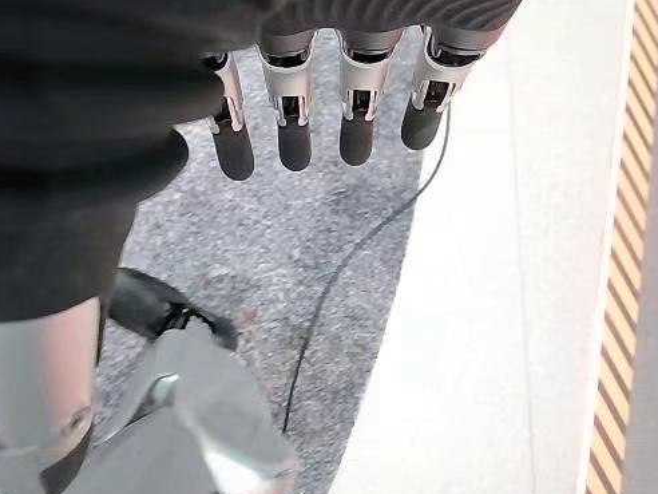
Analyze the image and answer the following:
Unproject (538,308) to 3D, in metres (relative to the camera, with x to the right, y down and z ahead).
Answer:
(0.375, 0.112, 0.768)

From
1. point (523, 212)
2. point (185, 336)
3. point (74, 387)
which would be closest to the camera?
point (74, 387)

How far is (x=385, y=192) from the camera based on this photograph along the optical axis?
0.703 metres

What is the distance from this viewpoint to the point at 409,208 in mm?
714

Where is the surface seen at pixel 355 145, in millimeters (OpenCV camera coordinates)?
(11, -43, 183)

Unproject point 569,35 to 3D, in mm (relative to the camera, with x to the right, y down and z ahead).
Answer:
(499, -438, 907)

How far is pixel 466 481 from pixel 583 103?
76.0cm

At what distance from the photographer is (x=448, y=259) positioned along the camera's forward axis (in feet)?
2.375

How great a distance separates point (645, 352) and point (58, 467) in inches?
40.20

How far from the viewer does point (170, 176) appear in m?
0.067

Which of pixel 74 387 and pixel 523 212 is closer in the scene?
pixel 74 387

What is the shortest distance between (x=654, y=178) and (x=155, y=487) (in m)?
1.089

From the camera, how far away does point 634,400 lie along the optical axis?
810 millimetres

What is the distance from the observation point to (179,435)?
0.255 meters

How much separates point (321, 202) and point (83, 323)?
603 mm

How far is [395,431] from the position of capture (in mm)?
647

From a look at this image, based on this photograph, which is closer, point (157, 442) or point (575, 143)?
point (157, 442)

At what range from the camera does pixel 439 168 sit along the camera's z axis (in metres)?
0.749

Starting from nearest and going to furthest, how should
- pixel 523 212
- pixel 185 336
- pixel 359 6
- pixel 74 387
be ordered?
pixel 74 387 < pixel 359 6 < pixel 185 336 < pixel 523 212

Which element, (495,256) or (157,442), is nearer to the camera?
(157,442)

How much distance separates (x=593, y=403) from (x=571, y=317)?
0.512ft

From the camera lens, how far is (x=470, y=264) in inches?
28.97

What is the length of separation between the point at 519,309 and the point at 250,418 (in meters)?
0.589
